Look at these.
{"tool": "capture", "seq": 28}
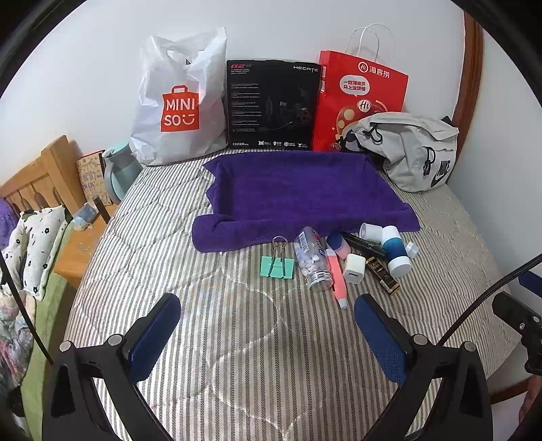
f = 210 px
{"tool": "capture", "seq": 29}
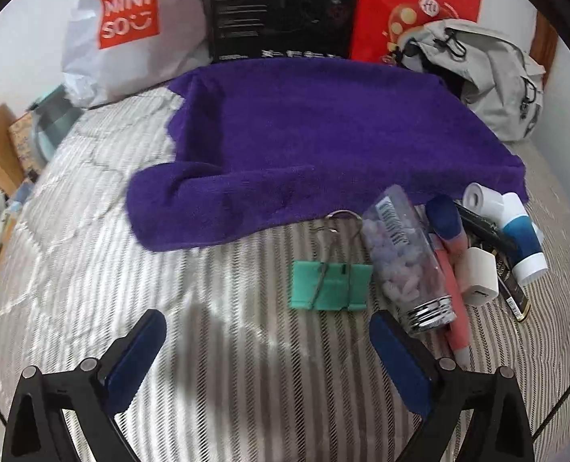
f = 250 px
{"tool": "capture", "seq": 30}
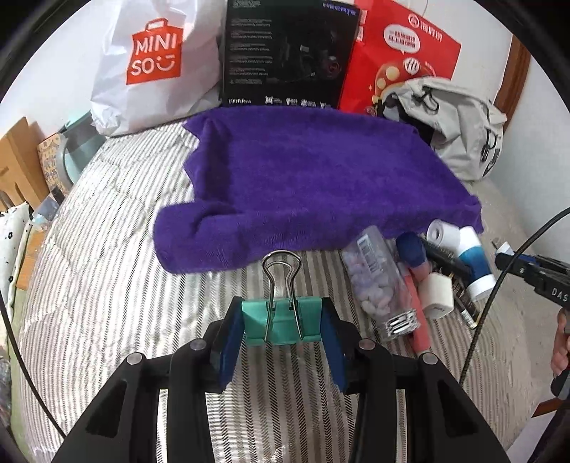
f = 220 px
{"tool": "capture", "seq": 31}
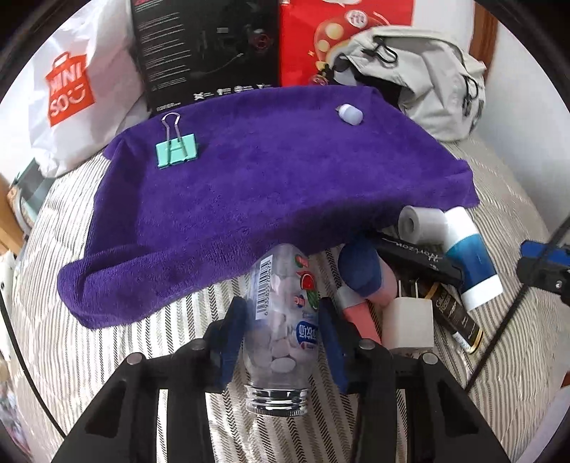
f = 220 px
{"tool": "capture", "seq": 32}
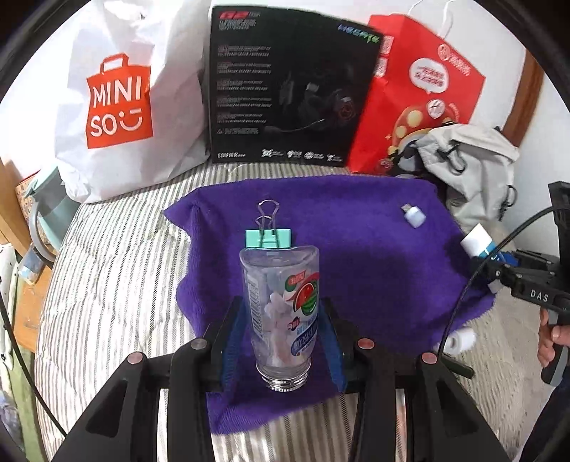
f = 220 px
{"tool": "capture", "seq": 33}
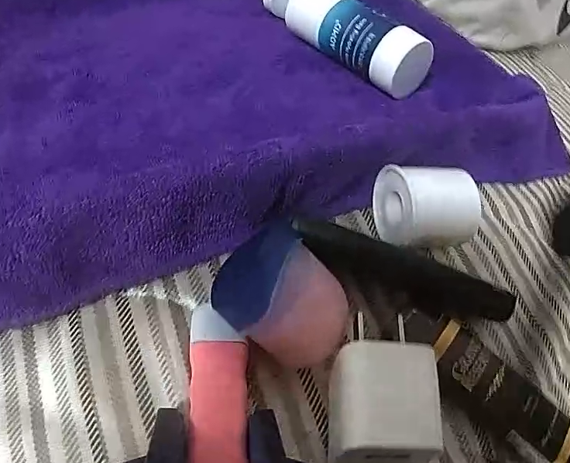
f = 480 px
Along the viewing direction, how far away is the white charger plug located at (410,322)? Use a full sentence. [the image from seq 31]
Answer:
The white charger plug located at (410,322) sits 9.6 cm from the camera.
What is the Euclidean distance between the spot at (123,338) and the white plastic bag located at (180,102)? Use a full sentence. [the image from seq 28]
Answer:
The real-world distance between the spot at (123,338) and the white plastic bag located at (180,102) is approximately 43.3 cm.
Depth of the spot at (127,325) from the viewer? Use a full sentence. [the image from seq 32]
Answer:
Seen from the camera, the spot at (127,325) lies at a depth of 15.7 cm.
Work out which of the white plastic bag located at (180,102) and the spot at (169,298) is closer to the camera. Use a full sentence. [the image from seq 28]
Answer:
Of the white plastic bag located at (180,102) and the spot at (169,298), nearest the camera position is the spot at (169,298).
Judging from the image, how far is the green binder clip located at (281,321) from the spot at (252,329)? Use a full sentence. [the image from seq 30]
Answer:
A straight line from the green binder clip located at (281,321) to the spot at (252,329) would be 1.7 cm long.
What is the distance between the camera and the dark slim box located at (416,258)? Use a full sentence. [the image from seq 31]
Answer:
The dark slim box located at (416,258) appears at a camera distance of 12.3 cm.
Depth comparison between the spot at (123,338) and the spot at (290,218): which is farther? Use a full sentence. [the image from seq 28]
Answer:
Of the pair the spot at (123,338) and the spot at (290,218), the one farther out is the spot at (290,218).
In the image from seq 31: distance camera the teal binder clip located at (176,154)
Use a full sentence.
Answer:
The distance between the camera and the teal binder clip located at (176,154) comes out to 18.5 cm.
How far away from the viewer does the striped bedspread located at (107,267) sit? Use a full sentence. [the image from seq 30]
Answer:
The distance between the camera and the striped bedspread located at (107,267) comes out to 14.9 cm.
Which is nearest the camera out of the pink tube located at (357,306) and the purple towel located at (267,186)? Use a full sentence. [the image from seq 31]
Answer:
Comparing the pink tube located at (357,306) with the purple towel located at (267,186), the nearer to the camera is the pink tube.
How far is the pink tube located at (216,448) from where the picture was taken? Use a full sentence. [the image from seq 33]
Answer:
The photo places the pink tube located at (216,448) at a depth of 10.4 cm.
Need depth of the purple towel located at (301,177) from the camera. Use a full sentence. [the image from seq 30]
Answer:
The camera is separated from the purple towel located at (301,177) by 22.4 cm.
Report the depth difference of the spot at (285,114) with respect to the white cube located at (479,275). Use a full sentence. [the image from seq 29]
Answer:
Relative to the camera, the spot at (285,114) is deeper than the white cube located at (479,275) by 10.7 cm.
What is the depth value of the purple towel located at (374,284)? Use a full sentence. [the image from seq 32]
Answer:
Relative to the camera, the purple towel located at (374,284) sits at a depth of 20.5 cm.
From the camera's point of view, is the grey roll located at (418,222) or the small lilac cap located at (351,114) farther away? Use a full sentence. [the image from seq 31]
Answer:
Looking at the small lilac cap located at (351,114) and the grey roll located at (418,222), the one further back is the small lilac cap.
